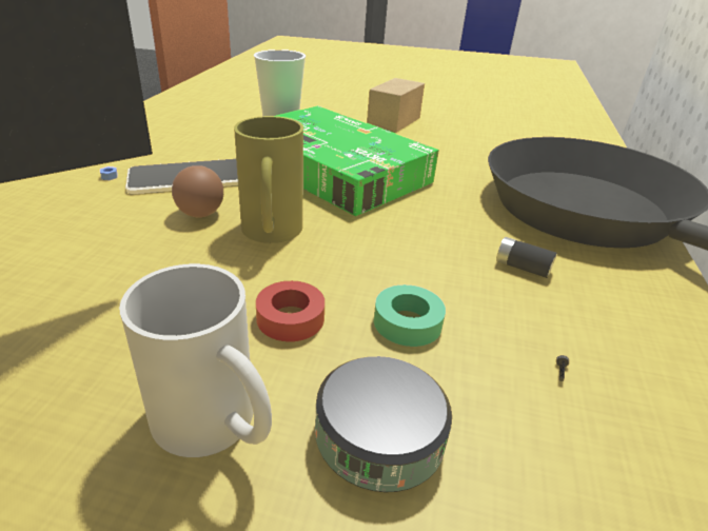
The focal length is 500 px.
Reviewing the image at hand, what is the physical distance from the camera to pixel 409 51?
1368 mm

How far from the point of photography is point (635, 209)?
0.632 metres

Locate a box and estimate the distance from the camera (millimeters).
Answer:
[395, 104], 804 millimeters

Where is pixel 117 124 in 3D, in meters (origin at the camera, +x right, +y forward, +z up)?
(-0.184, 0.378, 0.109)

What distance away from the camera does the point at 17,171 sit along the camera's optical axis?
0.351m

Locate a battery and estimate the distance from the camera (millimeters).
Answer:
(526, 257), 495 millimeters

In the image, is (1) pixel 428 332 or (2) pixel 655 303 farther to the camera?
(2) pixel 655 303

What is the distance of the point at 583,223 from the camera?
0.534m

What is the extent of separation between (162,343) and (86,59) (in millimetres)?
226

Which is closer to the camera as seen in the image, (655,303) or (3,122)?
(3,122)

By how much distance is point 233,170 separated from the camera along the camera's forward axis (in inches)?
25.62

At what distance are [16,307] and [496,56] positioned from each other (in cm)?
129.7

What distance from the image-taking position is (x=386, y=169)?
0.585 m

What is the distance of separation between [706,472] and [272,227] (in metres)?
0.376

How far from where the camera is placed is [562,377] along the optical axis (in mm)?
383

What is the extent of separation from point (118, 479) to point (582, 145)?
2.229 ft

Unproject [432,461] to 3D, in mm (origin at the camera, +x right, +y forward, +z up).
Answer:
(45, 297, -115)

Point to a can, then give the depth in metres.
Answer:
(381, 424), 0.300 metres

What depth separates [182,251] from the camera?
0.500m
